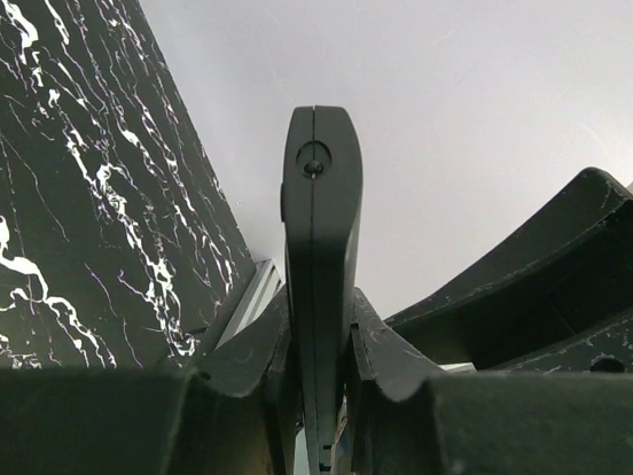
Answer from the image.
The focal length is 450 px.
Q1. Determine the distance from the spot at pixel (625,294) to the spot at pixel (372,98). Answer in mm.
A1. 592 mm

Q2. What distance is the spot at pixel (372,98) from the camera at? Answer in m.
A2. 0.696 m

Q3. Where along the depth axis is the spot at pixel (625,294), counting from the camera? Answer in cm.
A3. 15.5 cm

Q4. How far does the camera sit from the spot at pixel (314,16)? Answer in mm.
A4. 660 mm

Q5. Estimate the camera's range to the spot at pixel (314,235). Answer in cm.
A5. 7.2 cm

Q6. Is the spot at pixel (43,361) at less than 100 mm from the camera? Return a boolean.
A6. false

